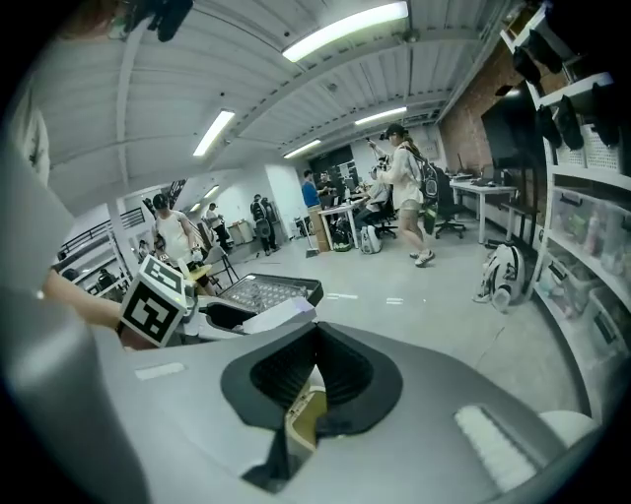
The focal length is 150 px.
Question: If I'm looking through this camera, how far away is pixel (182, 297)?
Answer: Close to 0.4 ft.

Question: How much farther into the scene does pixel (237, 165) lie than pixel (411, 174)?
Answer: My estimate is 8.4 ft.

Question: Which is closer to the camera if you compare pixel (200, 302) and pixel (339, 272)?
Answer: The nearer one is pixel (200, 302).

Question: Tell me which of pixel (221, 287) and pixel (246, 254) sits nearer to the lens.
Answer: The nearer one is pixel (221, 287).

Question: Measure pixel (246, 254) to pixel (182, 297), straight line.
Answer: Estimated: 15.0 ft.

Question: Can you estimate how far pixel (411, 174) is from pixel (221, 287)?
Answer: About 11.0 ft, straight-line.

